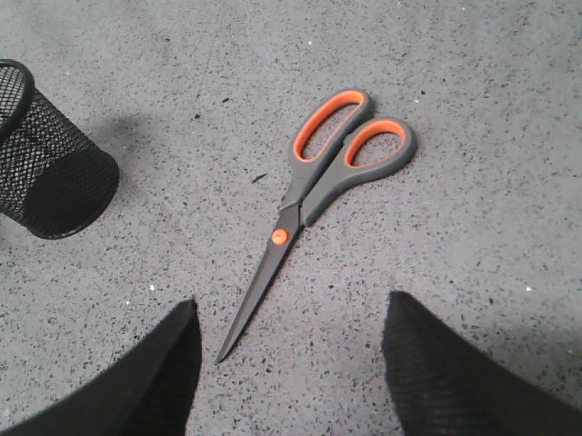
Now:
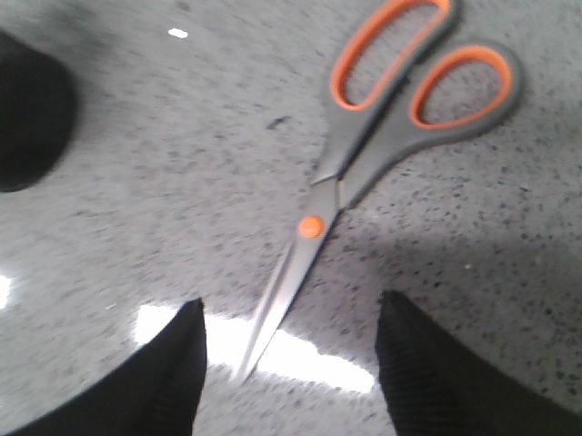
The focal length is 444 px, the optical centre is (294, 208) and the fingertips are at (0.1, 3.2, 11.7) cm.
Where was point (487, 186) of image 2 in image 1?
[401, 205]
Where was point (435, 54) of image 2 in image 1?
[359, 127]
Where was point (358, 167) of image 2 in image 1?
[313, 196]
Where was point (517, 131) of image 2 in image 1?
[417, 170]
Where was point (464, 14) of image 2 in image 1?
[377, 108]
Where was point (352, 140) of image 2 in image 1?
[307, 179]
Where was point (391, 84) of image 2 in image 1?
[332, 145]
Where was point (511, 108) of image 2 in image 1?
[411, 156]
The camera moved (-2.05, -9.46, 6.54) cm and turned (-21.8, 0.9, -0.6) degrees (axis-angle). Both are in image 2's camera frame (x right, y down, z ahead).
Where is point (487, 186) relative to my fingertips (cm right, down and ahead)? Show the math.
Match in image 1: (401, 205)
Lens distortion: small
Corrected for the turn = (401, 205) rotated by (21.8, -0.9, 0.6) degrees = (403, 29)
Parallax in y = 29 − 186 = -157 px
Pixels from centre = 29 − 208 = -179 px
Depth = (focal length × move down − pixels from centre × move ahead) ÷ parallax = (444 × (-9.46) − (-179) × 6.54) ÷ (-157) = (-4200.24 − (-1170.66)) ÷ (-157) = -3029.58 ÷ (-157) = 19.3 cm
Right of the camera = (x − centre x) × depth ÷ focal length = (487 − 294) × 19.3 ÷ 444 = 8.4 cm
Down from the camera = (y − centre y) × depth ÷ focal length = (186 − 208) × 19.3 ÷ 444 = -1.0 cm
From the fingertips = (right, down, depth) − fingertips = (8.4, -1.0, 19.3) − (0.1, 3.2, 11.7) = (8.3, -4.2, 7.6) cm
Would the fingertips close on that exact spot? no
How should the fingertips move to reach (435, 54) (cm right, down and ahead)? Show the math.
Match in image 1: (359, 127)
Lens distortion: small
Corrected for the turn = (359, 127) rotated by (21.8, -0.9, 0.6) degrees = (364, -70)
Parallax in y = -70 − 54 = -124 px
Pixels from centre = -70 − 208 = -278 px
Depth = (focal length × move down − pixels from centre × move ahead) ÷ parallax = (444 × (-9.46) − (-278) × 6.54) ÷ (-124) = (-4200.24 − (-1818.12)) ÷ (-124) = -2382.12 ÷ (-124) = 19.2 cm
Right of the camera = (x − centre x) × depth ÷ focal length = (435 − 294) × 19.2 ÷ 444 = 6.1 cm
Down from the camera = (y − centre y) × depth ÷ focal length = (54 − 208) × 19.2 ÷ 444 = -6.7 cm
From the fingertips = (right, down, depth) − fingertips = (6.1, -6.7, 19.2) − (0.1, 3.2, 11.7) = (6.0, -9.9, 7.5) cm
Would the fingertips close on that exact spot? no
